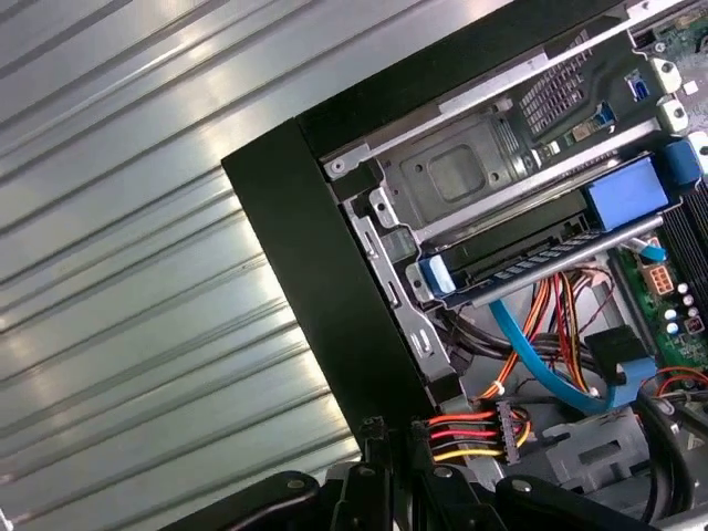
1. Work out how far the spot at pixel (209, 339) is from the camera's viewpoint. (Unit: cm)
37.0cm
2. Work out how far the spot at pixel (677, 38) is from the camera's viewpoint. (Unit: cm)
29.8cm
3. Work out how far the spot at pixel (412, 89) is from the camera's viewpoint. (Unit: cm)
16.6cm
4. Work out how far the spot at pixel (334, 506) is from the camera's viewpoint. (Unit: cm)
10.7cm
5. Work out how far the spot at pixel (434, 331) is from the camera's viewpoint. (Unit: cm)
17.8cm
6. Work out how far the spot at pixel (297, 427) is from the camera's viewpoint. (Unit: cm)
36.6cm
